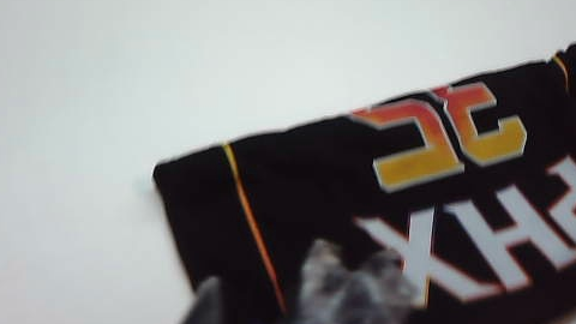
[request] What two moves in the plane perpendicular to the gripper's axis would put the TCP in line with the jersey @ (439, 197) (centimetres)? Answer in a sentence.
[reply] Shift 10.8 centimeters right and 19.0 centimeters down.
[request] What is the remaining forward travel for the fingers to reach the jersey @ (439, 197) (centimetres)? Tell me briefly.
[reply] Close to 25.5 centimeters.
